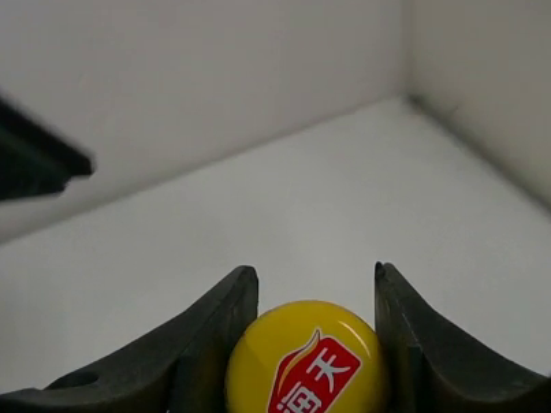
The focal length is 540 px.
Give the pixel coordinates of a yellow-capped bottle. (308, 387)
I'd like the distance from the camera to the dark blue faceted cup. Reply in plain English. There isn't a dark blue faceted cup in this view.
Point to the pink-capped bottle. I can't answer that: there isn't a pink-capped bottle in the photo.
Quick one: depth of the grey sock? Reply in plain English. The camera can't see the grey sock from here.
